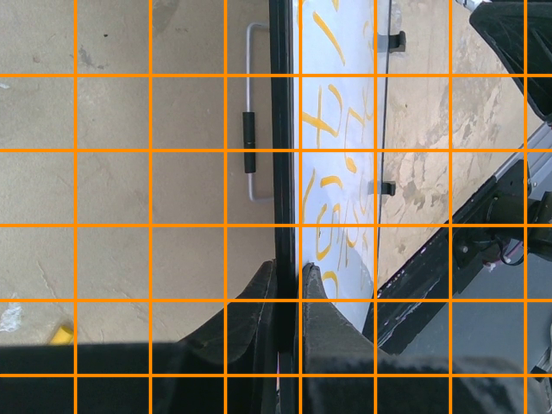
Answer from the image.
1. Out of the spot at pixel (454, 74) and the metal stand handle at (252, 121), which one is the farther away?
the spot at pixel (454, 74)
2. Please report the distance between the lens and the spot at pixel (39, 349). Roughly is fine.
about 4cm
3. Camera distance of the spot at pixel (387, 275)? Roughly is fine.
about 47cm
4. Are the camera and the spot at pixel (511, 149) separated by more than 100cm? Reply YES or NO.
NO
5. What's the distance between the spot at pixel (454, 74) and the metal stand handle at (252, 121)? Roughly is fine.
about 28cm
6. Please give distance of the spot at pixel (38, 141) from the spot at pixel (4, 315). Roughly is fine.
about 13cm
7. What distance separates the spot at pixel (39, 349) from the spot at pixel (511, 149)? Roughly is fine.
about 65cm
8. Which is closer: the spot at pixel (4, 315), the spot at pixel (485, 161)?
the spot at pixel (4, 315)
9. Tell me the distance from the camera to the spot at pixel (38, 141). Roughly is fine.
about 26cm
